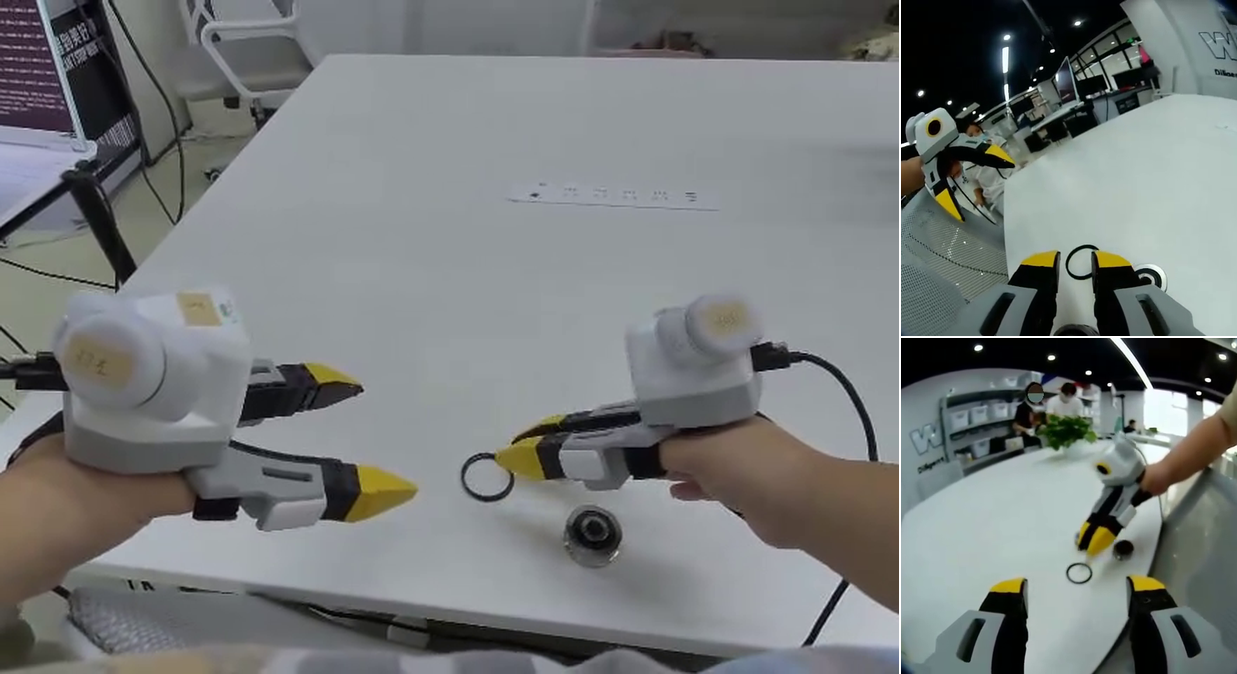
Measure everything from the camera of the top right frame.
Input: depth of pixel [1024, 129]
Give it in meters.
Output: Around 3.190 m
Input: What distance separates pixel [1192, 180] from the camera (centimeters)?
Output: Around 16.7 cm
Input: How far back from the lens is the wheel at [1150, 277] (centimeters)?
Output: Around 8.4 cm
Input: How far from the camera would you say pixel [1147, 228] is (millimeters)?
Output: Around 146 mm
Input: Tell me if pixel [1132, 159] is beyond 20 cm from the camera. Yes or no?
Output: Yes
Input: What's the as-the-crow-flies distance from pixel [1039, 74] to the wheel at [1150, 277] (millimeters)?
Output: Around 4681 mm
